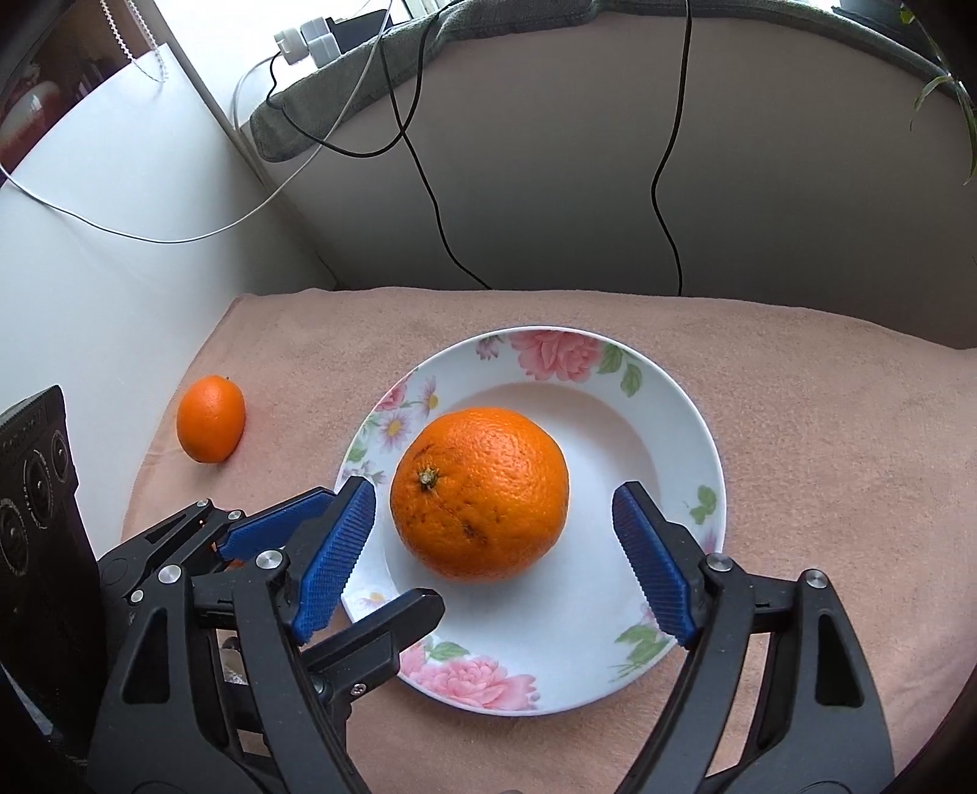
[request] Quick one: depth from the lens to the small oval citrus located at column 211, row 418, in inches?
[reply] It's about 9.5 in away.
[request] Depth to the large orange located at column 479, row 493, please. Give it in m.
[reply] Roughly 0.123 m.
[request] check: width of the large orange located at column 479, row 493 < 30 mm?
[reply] No
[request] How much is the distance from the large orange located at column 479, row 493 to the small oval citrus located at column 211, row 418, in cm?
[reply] Close to 25.1 cm.
